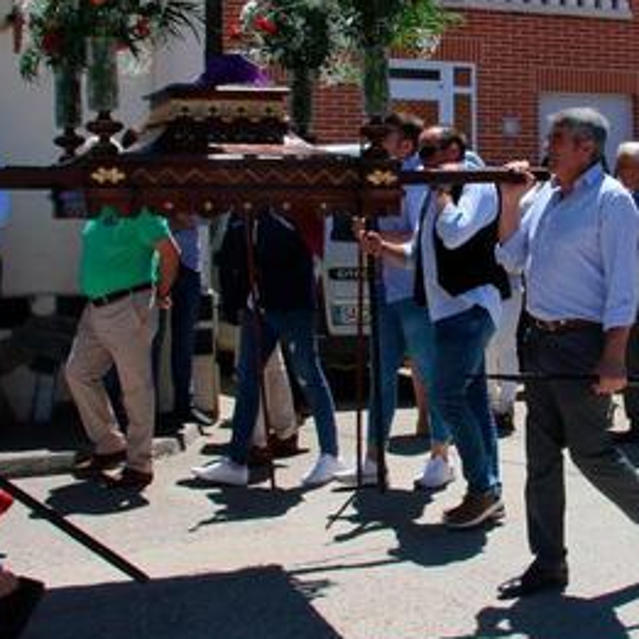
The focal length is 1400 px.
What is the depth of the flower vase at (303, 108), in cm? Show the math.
Edge pixels: (302, 68), (302, 138)
Actual size ≈ 32.9 cm
Size in the image = 138 - 68 = 70 px
Distance from the camera = focal length · actual size / size in the image = 1400 · 32.9 / 70 = 658.0 cm
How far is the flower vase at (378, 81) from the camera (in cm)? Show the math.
Edge pixels: (375, 45), (376, 117)
Actual size ≈ 32.3 cm
Size in the image = √((376 - 375)² + (117 - 45)²) = 72 px
Distance from the camera = focal length · actual size / size in the image = 1400 · 32.3 / 72 = 628.1 cm
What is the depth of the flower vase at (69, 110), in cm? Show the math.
Edge pixels: (67, 65), (67, 156)
Actual size ≈ 38.5 cm
Size in the image = 156 - 65 = 91 px
Distance from the camera = focal length · actual size / size in the image = 1400 · 38.5 / 91 = 592.3 cm
